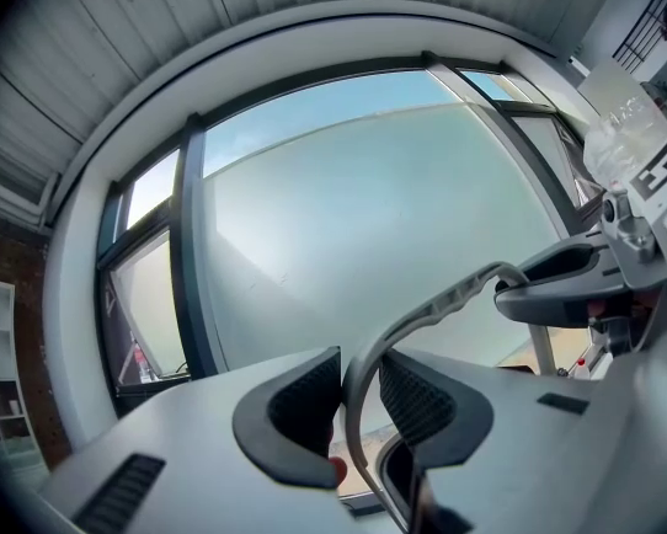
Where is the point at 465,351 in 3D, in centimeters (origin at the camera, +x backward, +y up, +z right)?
(-51.7, -30.1, 44.4)

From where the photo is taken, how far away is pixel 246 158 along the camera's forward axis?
0.786m

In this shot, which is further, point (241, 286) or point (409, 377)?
point (241, 286)

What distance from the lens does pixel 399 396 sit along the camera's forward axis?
0.268 ft

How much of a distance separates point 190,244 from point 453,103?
1504mm

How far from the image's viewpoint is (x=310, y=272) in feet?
2.109

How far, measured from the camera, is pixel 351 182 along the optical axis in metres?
0.680

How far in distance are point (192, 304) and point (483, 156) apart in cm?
136.8

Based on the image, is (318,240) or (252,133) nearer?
(318,240)

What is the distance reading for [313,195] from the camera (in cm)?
69.3

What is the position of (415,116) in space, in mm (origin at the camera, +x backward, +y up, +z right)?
(-702, 758, 394)

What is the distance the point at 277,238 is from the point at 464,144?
951 millimetres

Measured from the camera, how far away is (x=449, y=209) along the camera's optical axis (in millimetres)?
606

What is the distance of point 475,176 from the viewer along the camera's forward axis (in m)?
0.610

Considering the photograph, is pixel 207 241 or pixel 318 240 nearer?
pixel 318 240

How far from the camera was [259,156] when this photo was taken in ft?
2.538

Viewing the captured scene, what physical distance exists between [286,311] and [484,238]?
0.785 metres

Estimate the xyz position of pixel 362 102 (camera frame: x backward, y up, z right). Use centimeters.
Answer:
(-76.8, 87.5, 13.2)

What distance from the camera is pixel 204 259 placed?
716 mm

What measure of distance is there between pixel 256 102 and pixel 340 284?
1.216m

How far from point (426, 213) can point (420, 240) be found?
0.373 feet
